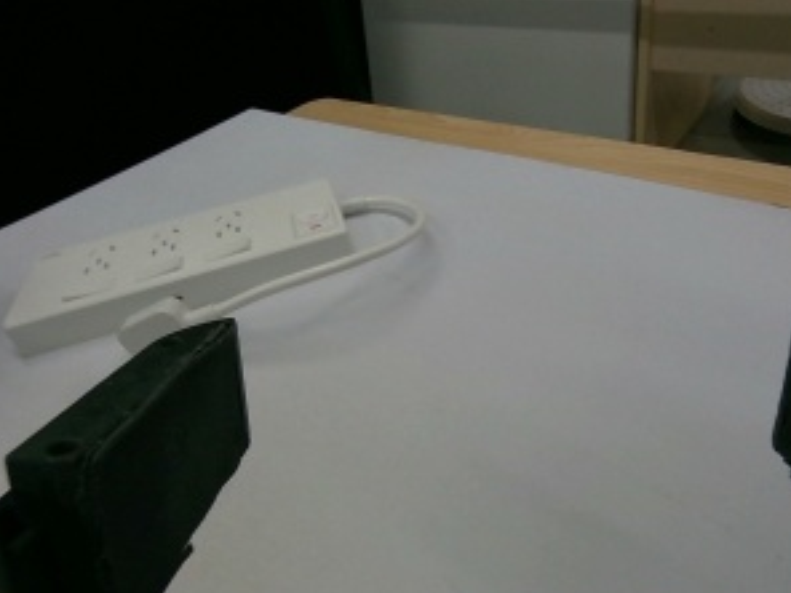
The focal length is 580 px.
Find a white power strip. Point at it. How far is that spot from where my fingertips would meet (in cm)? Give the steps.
Where the fingertips would meet: at (502, 335), depth ~ 11.2 cm
White power strip: at (175, 268), depth ~ 36.5 cm
Forward = object depth - fingertip depth = 36.5 - 11.2 = 25.3 cm
Right of the fingertips ~ -18.6 cm
Down from the fingertips ~ -2.7 cm
Straight-line distance = sqrt(forward**2 + right**2 + down**2) = sqrt(25.3**2 + (-18.6)**2 + (-2.7)**2) = 31.5 cm
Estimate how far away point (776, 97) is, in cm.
162.8
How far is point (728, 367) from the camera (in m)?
0.270
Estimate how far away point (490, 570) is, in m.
0.212
